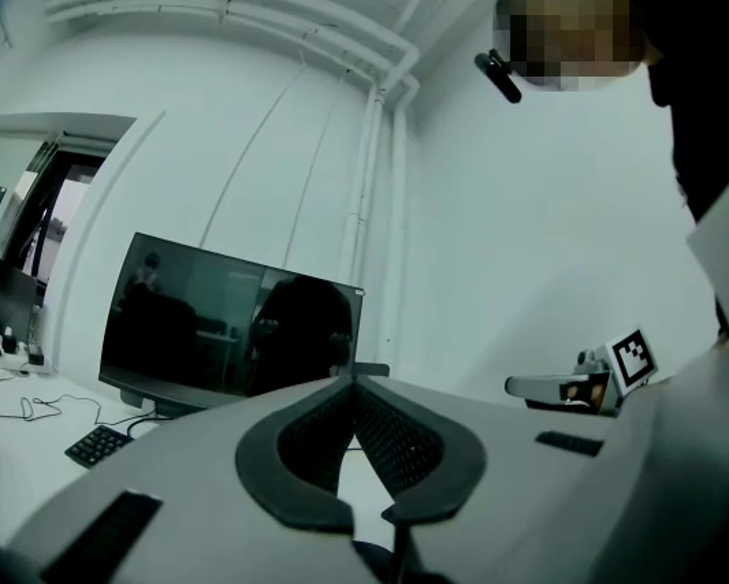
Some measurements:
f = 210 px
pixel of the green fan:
Not found.
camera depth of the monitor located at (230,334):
0.410 metres.
